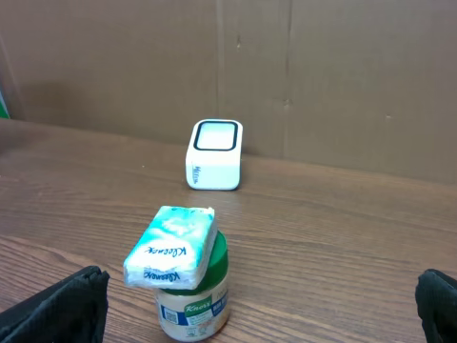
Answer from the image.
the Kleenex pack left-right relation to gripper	Left.
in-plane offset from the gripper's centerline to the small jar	6 centimetres left / 14 centimetres down.
